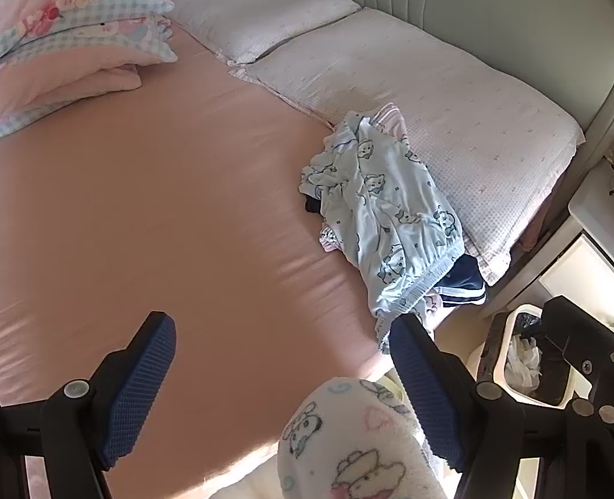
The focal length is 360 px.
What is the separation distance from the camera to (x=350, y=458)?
244 millimetres

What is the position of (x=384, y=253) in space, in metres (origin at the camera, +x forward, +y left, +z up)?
(0.424, -0.093, -0.006)

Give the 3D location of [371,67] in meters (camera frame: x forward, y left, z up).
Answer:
(0.683, -0.143, 0.381)

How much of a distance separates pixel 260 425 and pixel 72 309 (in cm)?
31.6

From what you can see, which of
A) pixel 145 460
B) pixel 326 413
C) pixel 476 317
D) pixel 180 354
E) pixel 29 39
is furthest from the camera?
pixel 476 317

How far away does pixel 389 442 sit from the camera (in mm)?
250

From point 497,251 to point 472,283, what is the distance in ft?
0.330

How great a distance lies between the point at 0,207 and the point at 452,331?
1117 mm

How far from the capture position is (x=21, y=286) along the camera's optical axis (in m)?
0.451

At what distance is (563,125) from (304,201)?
538 mm

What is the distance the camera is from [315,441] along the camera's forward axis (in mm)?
264

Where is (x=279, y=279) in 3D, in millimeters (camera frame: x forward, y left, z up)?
(482, 36, -41)

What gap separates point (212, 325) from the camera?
1.455 feet

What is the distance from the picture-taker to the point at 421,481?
23.3cm

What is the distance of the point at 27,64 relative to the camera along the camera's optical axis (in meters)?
0.538

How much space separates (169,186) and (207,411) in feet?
1.225

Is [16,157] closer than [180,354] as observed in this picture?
No

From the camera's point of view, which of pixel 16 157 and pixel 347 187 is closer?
pixel 347 187

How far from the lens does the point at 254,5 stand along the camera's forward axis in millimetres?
876

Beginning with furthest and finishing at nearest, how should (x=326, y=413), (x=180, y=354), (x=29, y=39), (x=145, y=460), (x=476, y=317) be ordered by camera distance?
(x=476, y=317) > (x=29, y=39) > (x=180, y=354) > (x=145, y=460) > (x=326, y=413)

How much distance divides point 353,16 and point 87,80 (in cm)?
69.8

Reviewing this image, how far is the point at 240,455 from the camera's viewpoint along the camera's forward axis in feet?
1.194

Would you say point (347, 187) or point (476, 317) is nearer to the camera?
point (347, 187)
